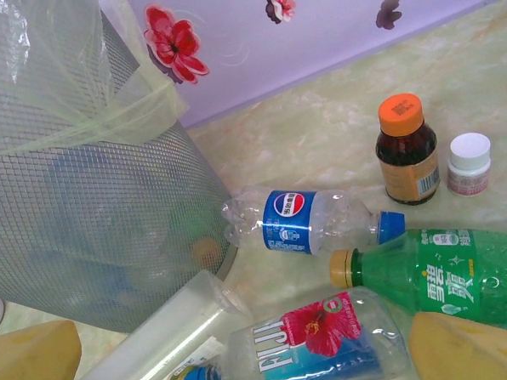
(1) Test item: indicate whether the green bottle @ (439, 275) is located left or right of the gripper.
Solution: right
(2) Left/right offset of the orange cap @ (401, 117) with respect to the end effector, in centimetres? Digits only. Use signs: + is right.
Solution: 11.4
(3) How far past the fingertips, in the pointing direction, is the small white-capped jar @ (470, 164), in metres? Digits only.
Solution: 0.170
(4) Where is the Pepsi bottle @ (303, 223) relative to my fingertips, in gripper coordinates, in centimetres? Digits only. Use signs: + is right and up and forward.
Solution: 5.3, -5.7, 17.3
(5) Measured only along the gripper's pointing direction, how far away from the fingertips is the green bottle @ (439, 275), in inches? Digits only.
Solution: 3.7
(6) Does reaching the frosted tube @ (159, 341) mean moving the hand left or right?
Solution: left
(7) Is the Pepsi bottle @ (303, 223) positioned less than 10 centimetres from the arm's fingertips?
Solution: no
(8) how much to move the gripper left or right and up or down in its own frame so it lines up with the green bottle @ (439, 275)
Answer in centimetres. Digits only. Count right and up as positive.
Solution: 12.2, -5.2
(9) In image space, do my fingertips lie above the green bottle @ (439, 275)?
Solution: no
